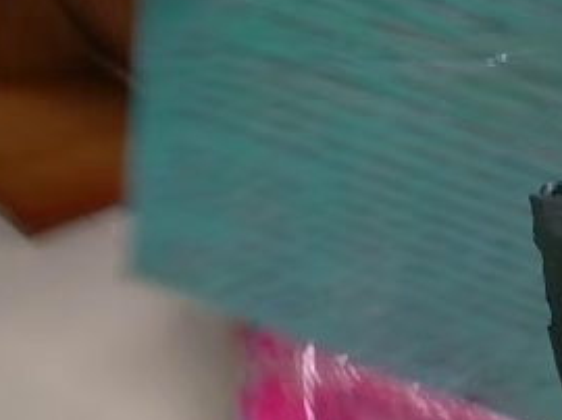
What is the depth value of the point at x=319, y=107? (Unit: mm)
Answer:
235
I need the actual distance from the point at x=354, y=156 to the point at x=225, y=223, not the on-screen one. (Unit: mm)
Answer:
50
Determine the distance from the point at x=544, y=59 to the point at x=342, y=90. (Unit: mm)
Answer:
52
